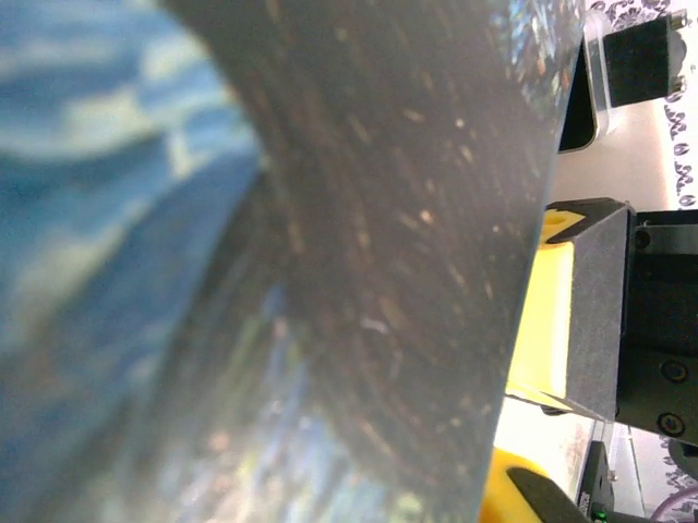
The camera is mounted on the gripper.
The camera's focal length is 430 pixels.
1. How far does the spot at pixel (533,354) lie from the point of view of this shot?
3.6 inches.
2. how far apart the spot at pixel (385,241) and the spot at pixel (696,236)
4.9 inches.
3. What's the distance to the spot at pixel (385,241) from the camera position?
1.6 inches.
